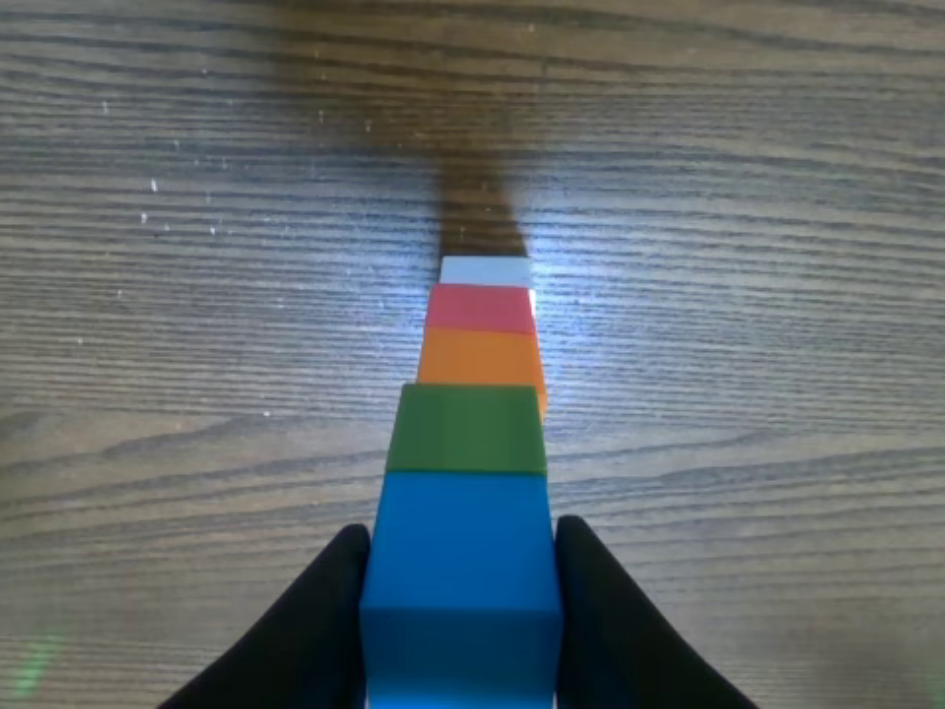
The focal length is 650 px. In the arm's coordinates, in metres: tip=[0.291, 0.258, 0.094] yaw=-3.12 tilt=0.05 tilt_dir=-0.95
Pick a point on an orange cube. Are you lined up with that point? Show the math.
Orange cube: pixel (467, 355)
Going straight down, the gripper lands at: (451, 559)
Offset right in the picture ≈ 0.001 m
Offset up in the picture ≈ 0.013 m
Picture right, in the arm's axes = (cos(yaw), sin(yaw)) = (cos(-3.12), sin(-3.12)) = (-1.000, -0.022)
Picture up, in the arm's axes = (-sin(yaw), cos(yaw)) = (0.022, -1.000)
Move = offset right × picture right + offset up × picture up = 0.001 × (-1.000, -0.022) + 0.013 × (0.022, -1.000) = (-0.001, -0.013) m
Target = tip + move = (0.291, 0.258) + (-0.001, -0.013) = (0.290, 0.245) m
Distance to move = √((-0.001)² + (-0.013)²) = 0.013 m
Lined up (within 0.02 m)? 0.013 < 0.02, so yes
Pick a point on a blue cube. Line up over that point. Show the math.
Blue cube: pixel (459, 597)
Going straight down, the gripper lands at: (451, 559)
Offset right in the picture ≈ 0.002 m
Offset up in the picture ≈ 0.012 m, after correcting for the viewing angle (in raw pixels, the point is below the landing spot)
Picture right, in the arm's axes = (cos(yaw), sin(yaw)) = (cos(-3.12), sin(-3.12)) = (-1.000, -0.022)
Picture up, in the arm's axes = (-sin(yaw), cos(yaw)) = (0.022, -1.000)
Move = offset right × picture right + offset up × picture up = 0.002 × (-1.000, -0.022) + 0.012 × (0.022, -1.000) = (-0.002, -0.012) m
Target = tip + move = (0.291, 0.258) + (-0.002, -0.012) = (0.289, 0.246) m
Distance to move = √((-0.002)² + (-0.012)²) = 0.012 m
Lined up before the move (within 0.02 m)? 0.012 < 0.02, so yes
